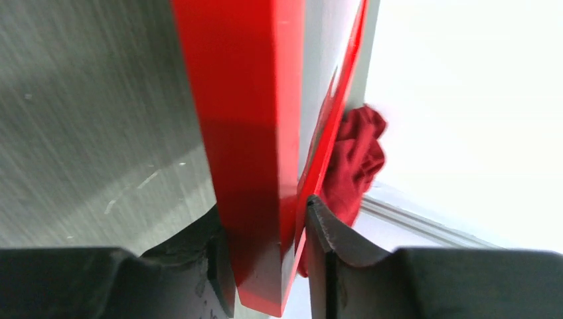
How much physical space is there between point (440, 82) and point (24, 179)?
54.7cm

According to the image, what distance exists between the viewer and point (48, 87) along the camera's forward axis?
0.114 metres

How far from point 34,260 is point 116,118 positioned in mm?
126

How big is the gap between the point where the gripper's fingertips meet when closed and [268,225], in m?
0.059

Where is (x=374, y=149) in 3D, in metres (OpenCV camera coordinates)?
(0.173, -0.024, 0.516)

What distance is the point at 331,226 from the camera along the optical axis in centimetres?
9.5

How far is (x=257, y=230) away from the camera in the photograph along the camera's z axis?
0.093m

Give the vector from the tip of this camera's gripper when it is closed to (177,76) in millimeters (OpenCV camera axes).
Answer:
(-55, -68, 16)

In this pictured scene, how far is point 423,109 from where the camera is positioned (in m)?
0.524

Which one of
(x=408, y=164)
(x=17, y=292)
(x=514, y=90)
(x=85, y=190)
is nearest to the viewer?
(x=17, y=292)

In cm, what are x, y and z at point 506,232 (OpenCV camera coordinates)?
(45.6, 13.9, 56.7)

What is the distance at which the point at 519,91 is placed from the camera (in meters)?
0.432

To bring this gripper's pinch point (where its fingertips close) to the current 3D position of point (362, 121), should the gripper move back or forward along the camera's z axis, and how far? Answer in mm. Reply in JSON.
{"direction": "forward", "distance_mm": 279}

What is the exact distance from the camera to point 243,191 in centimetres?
8.3

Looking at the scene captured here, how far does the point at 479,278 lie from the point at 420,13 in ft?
1.714

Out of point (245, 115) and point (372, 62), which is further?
point (372, 62)

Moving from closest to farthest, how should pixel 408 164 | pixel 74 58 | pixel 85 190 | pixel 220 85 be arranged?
pixel 220 85 < pixel 74 58 < pixel 85 190 < pixel 408 164

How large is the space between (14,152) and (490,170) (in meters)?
0.637

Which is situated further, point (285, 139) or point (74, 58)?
point (74, 58)

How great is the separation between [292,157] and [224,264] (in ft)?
0.140

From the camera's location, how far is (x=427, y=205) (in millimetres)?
632

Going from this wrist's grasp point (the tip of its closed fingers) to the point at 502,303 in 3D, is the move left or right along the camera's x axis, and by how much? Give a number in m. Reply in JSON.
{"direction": "right", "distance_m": 0.027}

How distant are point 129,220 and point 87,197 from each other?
0.032m

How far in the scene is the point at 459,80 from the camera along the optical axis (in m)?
0.468

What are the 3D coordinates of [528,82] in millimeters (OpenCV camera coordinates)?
(372, -120, 421)

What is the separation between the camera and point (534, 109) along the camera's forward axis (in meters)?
0.435

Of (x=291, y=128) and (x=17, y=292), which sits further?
(x=291, y=128)
